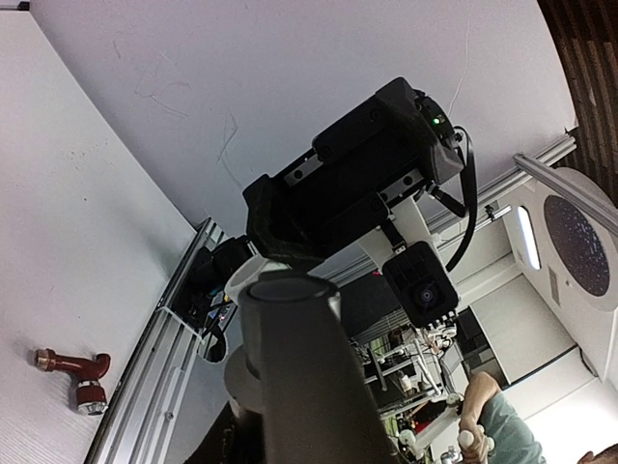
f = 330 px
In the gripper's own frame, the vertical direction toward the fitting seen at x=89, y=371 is down.
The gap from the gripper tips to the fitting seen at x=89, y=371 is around 36.2 cm.
